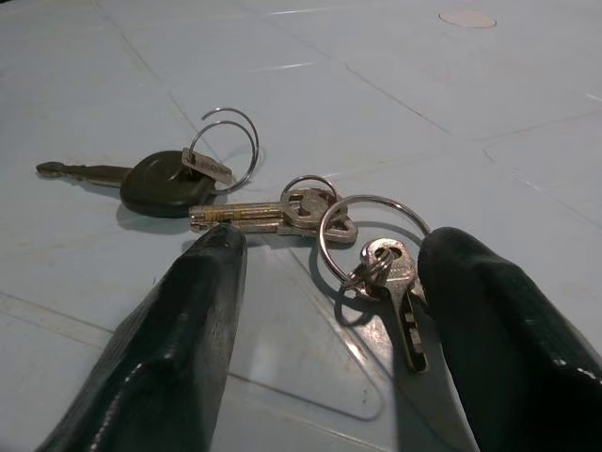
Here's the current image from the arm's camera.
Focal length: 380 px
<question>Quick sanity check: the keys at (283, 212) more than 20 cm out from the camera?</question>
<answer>no</answer>
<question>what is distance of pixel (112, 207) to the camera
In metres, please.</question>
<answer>Looks like 0.13 m.</answer>
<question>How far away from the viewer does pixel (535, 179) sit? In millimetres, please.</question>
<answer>Depth: 152 mm.</answer>
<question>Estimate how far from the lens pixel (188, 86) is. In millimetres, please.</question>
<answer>Looks like 199 mm.</answer>
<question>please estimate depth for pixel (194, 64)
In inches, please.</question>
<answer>9 in.</answer>
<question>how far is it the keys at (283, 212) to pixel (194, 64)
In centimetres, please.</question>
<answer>14 cm</answer>
